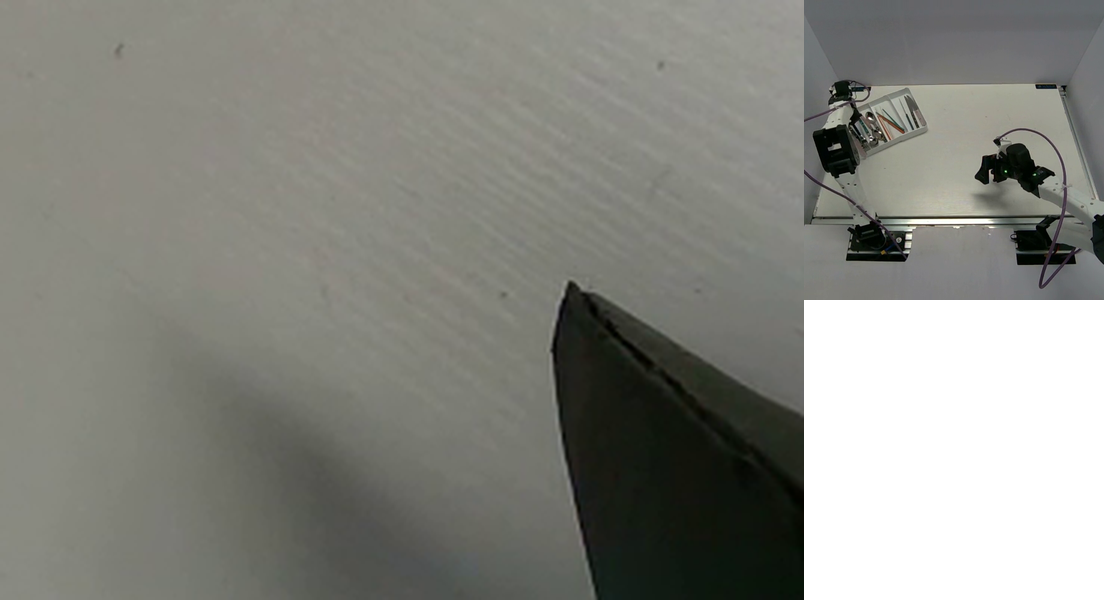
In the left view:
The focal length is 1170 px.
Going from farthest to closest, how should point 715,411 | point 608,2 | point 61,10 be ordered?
point 61,10 > point 608,2 > point 715,411

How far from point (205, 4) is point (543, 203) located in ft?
0.260

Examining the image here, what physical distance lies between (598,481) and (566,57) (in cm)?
9.8

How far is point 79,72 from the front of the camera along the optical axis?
0.244m

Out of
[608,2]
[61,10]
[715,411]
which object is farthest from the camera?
[61,10]

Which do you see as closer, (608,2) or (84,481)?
(608,2)

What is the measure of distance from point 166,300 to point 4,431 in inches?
2.16

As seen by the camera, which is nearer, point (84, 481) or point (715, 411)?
point (715, 411)

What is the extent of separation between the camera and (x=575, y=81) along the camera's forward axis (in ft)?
0.685

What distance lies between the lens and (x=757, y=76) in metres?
0.199

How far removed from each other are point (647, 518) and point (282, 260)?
12.9 centimetres

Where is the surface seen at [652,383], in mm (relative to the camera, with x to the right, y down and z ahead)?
(24, 8, 115)

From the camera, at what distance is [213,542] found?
9.79 inches

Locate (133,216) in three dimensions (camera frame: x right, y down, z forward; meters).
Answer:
(-0.057, -0.018, 0.244)

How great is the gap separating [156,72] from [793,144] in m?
0.123

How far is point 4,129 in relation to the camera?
9.93 inches

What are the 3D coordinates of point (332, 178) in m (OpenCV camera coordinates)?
(-0.014, -0.024, 0.227)

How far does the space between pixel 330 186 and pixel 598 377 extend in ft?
0.347

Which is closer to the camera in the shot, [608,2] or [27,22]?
[608,2]

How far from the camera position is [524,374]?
0.220m

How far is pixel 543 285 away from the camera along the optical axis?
217mm

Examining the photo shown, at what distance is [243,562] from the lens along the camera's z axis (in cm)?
24.7

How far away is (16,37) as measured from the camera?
248mm
